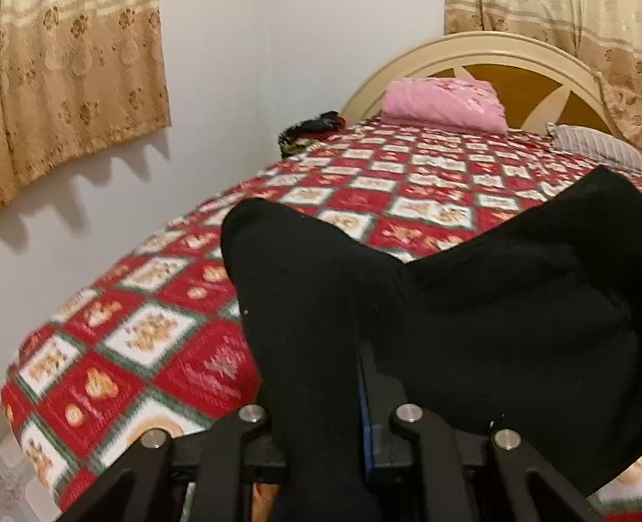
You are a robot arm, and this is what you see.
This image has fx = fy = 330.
What is the depth separation between the black pants at (499, 320) and pixel (432, 99), the farther of the two, in inches? Use a full sentence. Answer: How much farther pixel (432, 99) is than the black pants at (499, 320) from the camera: 43.2 in.
How much further away from here is pixel (421, 127) than pixel (149, 124), in inches? Use a full sentence. Answer: Pixel (421, 127) is more remote from the camera than pixel (149, 124) by 8.2 in.
Taking depth into account, what's the distance between the black pants at (499, 320) and pixel (575, 108), in inches? Use a full sentence. Answer: Measured in 3D, the distance from the black pants at (499, 320) to pixel (575, 108) is 73.7 in.
closer to camera: pixel (575, 108) or pixel (196, 294)? Use a full sentence. Answer: Of pixel (575, 108) and pixel (196, 294), the camera is closer to pixel (196, 294).
which is deeper pixel (435, 188) or pixel (576, 293)
Use a full sentence. Answer: In this photo, of pixel (435, 188) and pixel (576, 293), the more distant one is pixel (435, 188).
